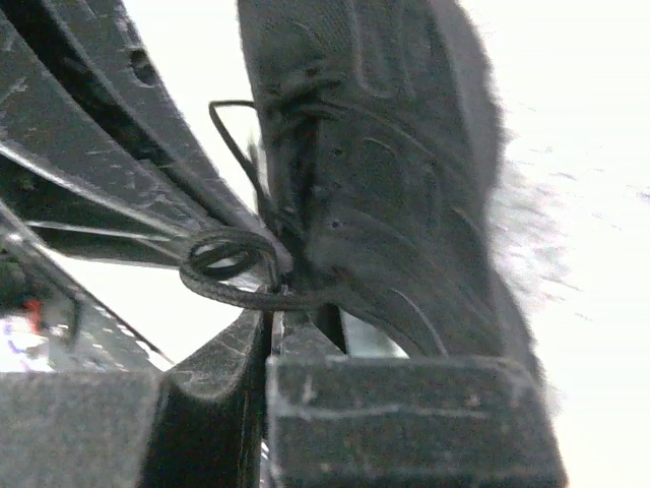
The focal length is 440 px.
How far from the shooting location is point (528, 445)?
0.105 feet

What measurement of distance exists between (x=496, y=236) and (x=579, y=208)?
1.47 inches

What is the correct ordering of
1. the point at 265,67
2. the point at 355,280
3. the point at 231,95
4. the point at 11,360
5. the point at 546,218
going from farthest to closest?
the point at 11,360 > the point at 231,95 > the point at 546,218 > the point at 265,67 > the point at 355,280

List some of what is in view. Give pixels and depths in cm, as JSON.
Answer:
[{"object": "shoe", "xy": [385, 173], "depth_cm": 16.7}]

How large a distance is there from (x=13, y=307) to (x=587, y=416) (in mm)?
504

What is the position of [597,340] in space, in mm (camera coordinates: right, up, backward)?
(126, -45, -212)

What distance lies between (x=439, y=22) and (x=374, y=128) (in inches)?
2.24

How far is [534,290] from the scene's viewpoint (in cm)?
22.1

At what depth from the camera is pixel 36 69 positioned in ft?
0.282

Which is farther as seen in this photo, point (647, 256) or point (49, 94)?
point (647, 256)

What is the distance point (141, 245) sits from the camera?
0.480 feet

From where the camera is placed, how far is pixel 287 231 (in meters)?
0.166

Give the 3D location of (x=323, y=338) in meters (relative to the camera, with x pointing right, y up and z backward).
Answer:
(-0.001, -0.021, -0.098)

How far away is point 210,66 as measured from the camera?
11.25 inches

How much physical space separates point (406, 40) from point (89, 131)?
13.0 cm

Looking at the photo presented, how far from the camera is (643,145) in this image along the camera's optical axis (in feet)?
0.618

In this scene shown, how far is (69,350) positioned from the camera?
0.443m
